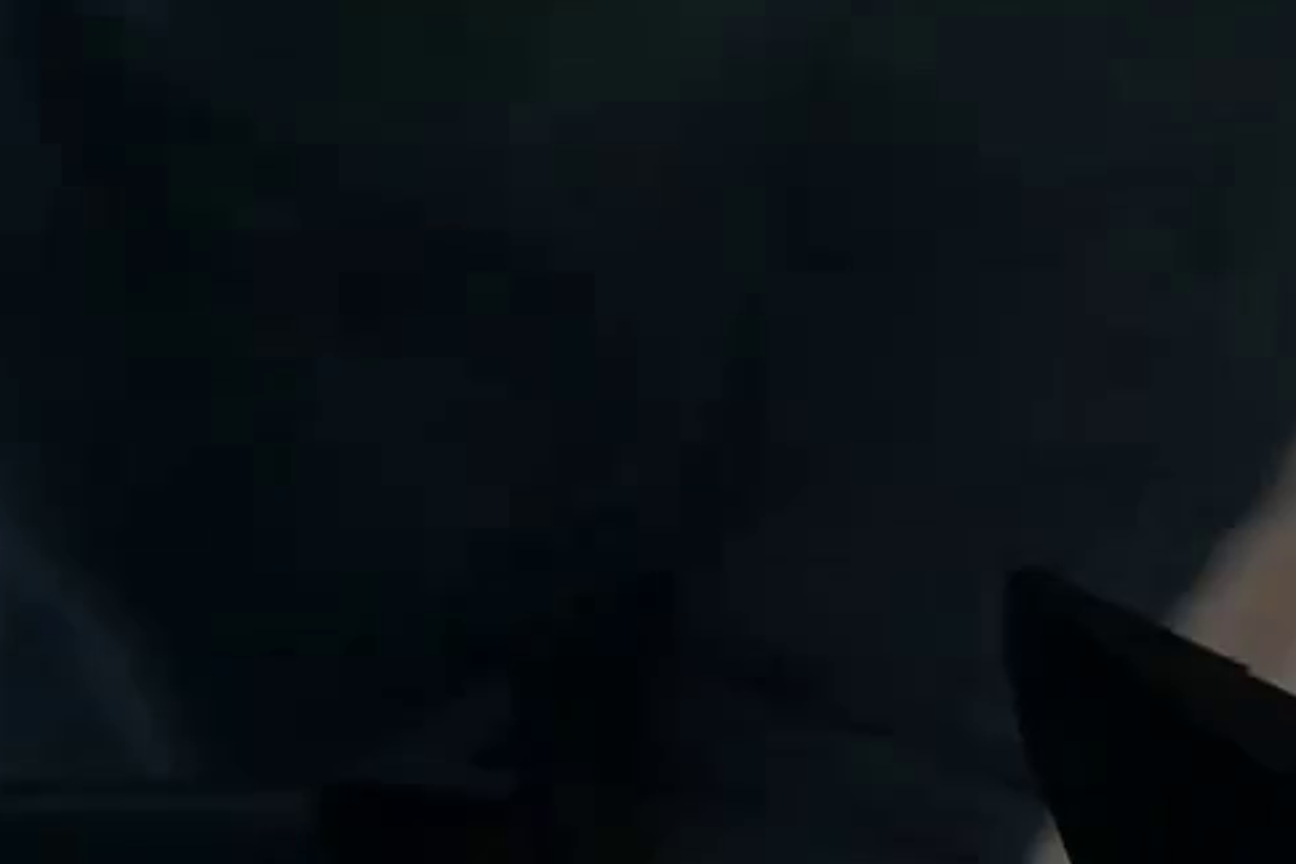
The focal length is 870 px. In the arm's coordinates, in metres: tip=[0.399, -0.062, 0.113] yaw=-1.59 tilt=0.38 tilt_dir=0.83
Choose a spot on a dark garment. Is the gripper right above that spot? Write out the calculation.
Dark garment: pixel (484, 292)
Where the gripper would land: (908, 539)
Gap right in the picture ≈ -0.062 m
Gap up in the picture ≈ 0.044 m
Picture right, in the arm's axes = (cos(yaw), sin(yaw)) = (cos(-1.59), sin(-1.59)) = (-0.019, -1.000)
Picture up, in the arm's axes = (-sin(yaw), cos(yaw)) = (1.000, -0.019)
Move = gap right * picture right + gap up * picture up = -0.062 * (-0.019, -1.000) + 0.044 * (1.000, -0.019) = (0.045, 0.061) m
New position = tip + move = (0.399, -0.062) + (0.045, 0.061) = (0.444, -0.001) m
Length of the move = sqrt(0.045^2 + 0.061^2) = 0.076 m
Lined up (within 0.02 m)? 0.076 >= 0.02, so no
